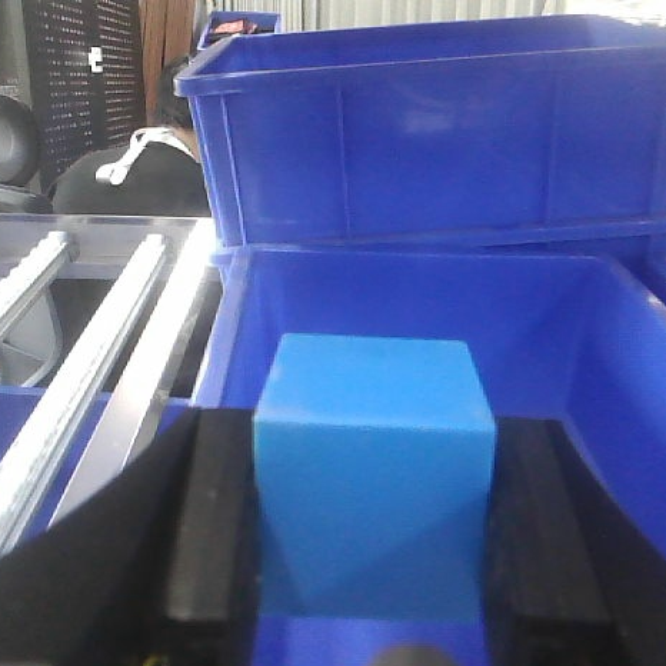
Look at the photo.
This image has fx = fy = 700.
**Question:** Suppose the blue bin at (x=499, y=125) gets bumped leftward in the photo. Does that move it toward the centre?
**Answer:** yes

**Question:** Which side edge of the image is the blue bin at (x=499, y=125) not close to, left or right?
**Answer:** left

